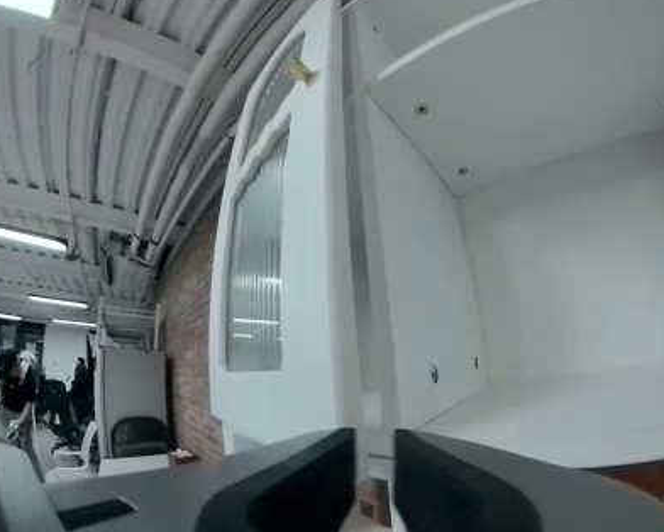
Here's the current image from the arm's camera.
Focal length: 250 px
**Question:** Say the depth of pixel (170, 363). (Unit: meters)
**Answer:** About 1.983 meters from the camera.

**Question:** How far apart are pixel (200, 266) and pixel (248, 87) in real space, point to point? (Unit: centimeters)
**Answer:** They're about 109.7 centimeters apart.

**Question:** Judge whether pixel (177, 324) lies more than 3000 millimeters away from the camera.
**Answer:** nope

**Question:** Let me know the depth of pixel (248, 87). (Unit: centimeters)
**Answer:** Pixel (248, 87) sits about 113.6 centimeters away.

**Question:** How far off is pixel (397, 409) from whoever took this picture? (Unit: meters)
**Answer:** Pixel (397, 409) sits about 0.140 meters away.

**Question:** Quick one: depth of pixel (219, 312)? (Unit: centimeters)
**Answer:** Maybe 33.9 centimeters.

